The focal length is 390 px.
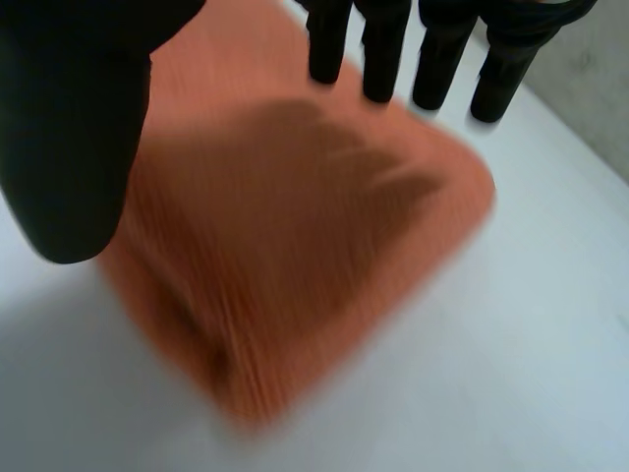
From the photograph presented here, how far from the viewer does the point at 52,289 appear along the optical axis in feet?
0.38

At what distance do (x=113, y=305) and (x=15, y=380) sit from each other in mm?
30

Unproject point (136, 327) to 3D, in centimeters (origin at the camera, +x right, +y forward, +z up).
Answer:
(-5.5, 12.0, -3.0)

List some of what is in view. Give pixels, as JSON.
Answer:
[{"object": "towel", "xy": [296, 256]}]

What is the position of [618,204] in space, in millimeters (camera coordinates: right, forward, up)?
(387, 483, 36)

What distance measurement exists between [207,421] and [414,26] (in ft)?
1.68

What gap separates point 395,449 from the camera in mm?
141

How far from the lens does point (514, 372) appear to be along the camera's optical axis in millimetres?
199

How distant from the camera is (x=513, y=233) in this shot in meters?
0.29

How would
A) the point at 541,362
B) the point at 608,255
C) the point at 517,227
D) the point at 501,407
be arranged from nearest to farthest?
the point at 501,407 → the point at 541,362 → the point at 517,227 → the point at 608,255

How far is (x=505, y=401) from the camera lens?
184 millimetres

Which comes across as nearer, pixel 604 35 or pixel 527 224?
pixel 527 224

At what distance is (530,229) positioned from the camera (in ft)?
1.00

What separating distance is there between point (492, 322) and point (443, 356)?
0.169 feet

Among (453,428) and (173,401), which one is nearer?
(173,401)

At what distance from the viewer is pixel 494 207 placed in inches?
11.66

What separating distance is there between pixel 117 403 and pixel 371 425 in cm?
8.8

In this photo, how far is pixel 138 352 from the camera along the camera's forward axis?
0.389 feet
